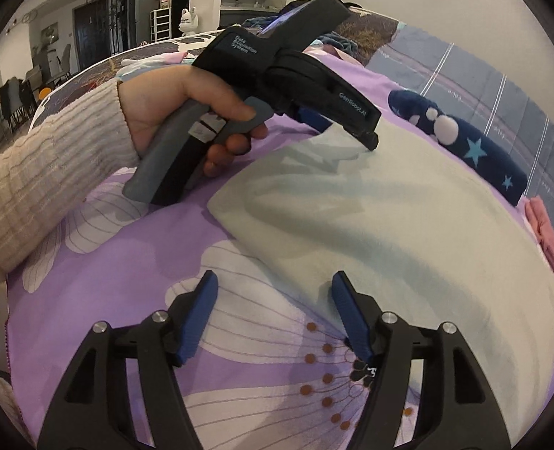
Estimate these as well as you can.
camera depth of the spot at pixel (373, 339) (millimeters) ... 68
the spot at pixel (437, 294) depth (from camera) (millimeters) ... 120
the spot at pixel (437, 294)–the spot at pixel (178, 122) distance (millimeters) ... 210
depth to the spot at pixel (331, 197) (millimeters) ... 154
measured depth of the spot at pixel (182, 335) (millimeters) ... 68
point-to-point distance the spot at pixel (300, 276)–the spot at pixel (248, 205) (millimeters) ... 58
